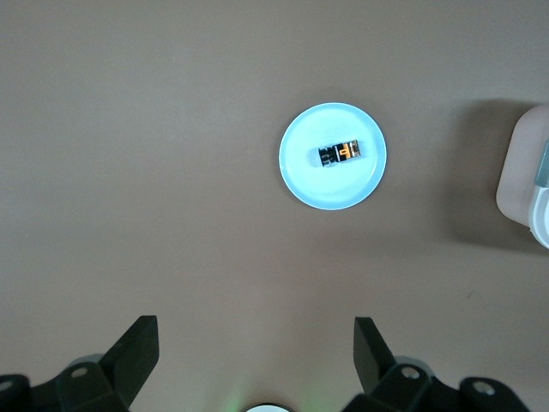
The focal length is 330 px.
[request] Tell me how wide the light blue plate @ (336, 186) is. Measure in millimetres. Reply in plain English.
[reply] 186 mm
